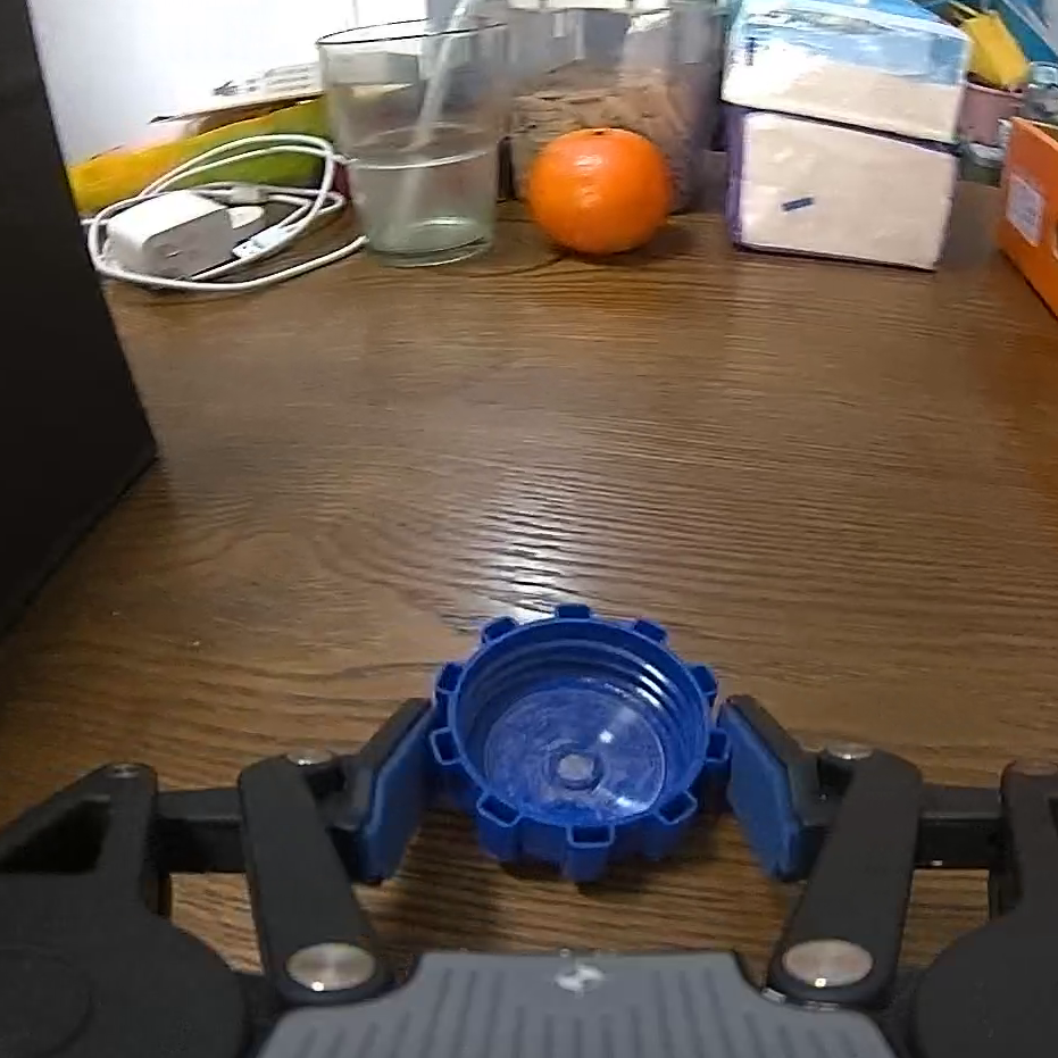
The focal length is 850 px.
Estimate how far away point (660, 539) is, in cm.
22.0
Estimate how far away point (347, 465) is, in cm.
24.8
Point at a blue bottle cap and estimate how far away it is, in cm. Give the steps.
Position in the image: (577, 739)
Edges: (442, 772), (710, 712)
Apparent size = √((710 - 442)² + (772 - 712)²) = 275 px
Real size ≈ 4.7 cm
Distance = focal length × real size / apparent size = 850 × 4.7 / 275 = 14.5 cm
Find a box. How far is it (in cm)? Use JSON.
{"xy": [805, 185], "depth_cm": 35.0}
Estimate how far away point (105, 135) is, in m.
2.620
